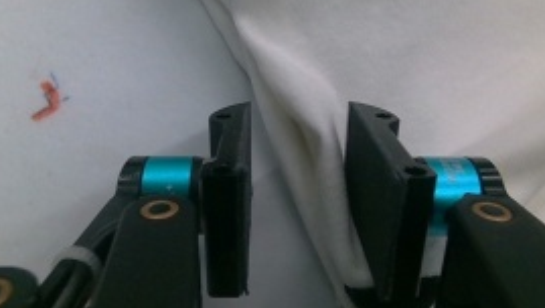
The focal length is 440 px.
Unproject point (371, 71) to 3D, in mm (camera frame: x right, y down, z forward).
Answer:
(26, -22, 115)

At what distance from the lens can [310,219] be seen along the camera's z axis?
0.319 ft

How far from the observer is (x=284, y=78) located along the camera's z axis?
102mm

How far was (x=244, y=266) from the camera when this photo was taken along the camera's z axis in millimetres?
79

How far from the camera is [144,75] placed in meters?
0.121

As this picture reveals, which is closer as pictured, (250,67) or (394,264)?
(394,264)

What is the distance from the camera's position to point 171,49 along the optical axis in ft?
0.412

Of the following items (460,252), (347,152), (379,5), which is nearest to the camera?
(460,252)

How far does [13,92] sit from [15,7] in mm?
29

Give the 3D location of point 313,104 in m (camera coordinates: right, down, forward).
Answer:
(0.009, -0.011, 0.102)

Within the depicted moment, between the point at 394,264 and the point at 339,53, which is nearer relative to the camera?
the point at 394,264

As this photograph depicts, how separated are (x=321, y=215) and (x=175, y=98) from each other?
0.052m

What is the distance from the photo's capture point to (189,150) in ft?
0.375

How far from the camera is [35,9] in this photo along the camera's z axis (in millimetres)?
123

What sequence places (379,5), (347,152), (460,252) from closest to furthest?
1. (460,252)
2. (347,152)
3. (379,5)

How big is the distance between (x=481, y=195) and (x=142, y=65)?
0.298 ft

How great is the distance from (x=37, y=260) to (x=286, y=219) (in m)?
0.057

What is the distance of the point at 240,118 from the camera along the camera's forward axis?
0.291ft

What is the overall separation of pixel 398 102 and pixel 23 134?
9.6 cm

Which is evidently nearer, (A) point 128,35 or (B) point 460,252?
(B) point 460,252

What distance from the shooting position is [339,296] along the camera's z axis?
0.320 ft

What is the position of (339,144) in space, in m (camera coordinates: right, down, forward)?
(0.015, -0.002, 0.101)

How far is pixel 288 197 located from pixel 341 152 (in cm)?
1.6
